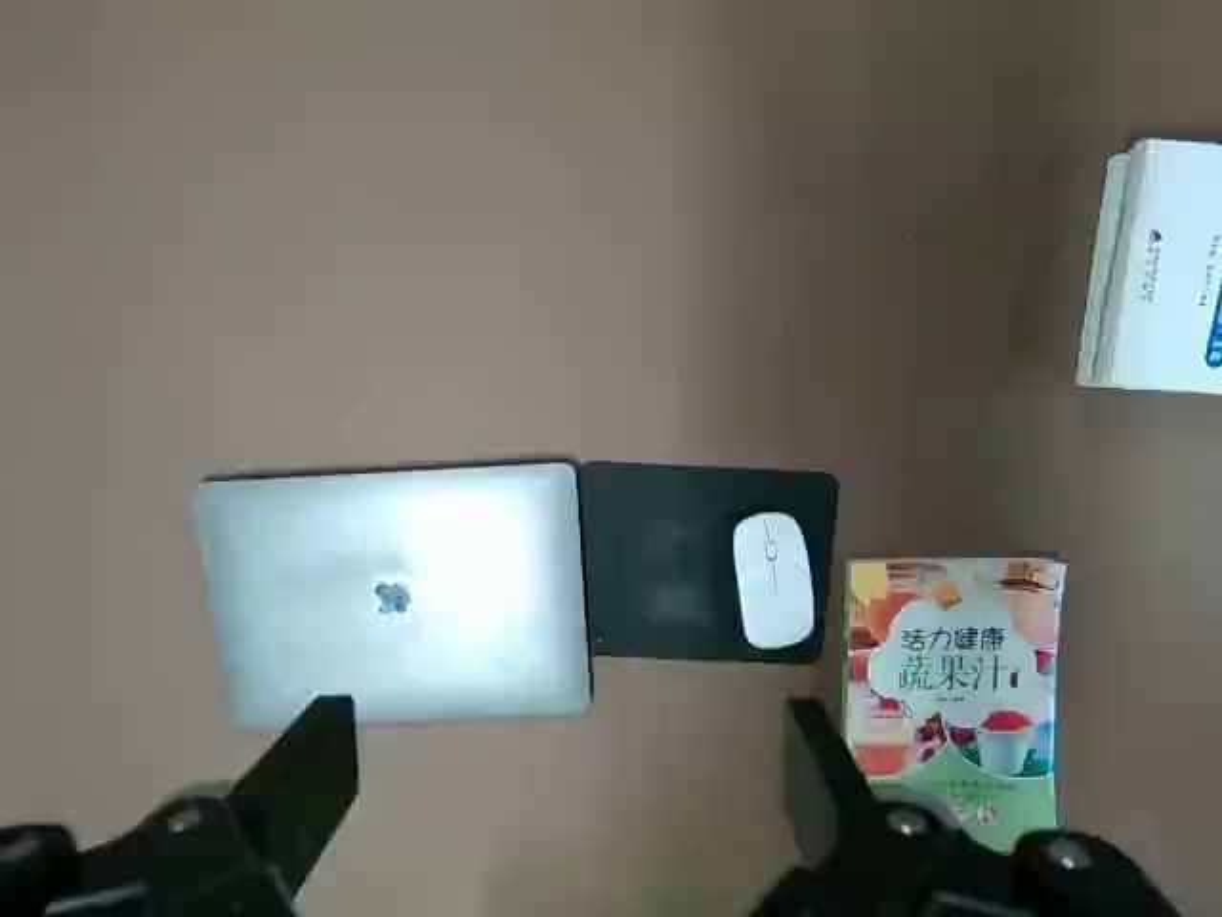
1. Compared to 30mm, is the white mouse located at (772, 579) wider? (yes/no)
Yes.
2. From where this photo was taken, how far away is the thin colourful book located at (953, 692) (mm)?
It's roughly 607mm from the lens.
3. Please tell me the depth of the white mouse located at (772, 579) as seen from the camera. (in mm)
About 581mm.
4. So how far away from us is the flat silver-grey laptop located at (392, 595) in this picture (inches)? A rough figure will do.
The depth is 24in.
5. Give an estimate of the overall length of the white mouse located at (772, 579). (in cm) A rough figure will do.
close to 11cm
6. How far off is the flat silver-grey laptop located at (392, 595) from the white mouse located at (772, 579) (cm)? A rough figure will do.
~30cm
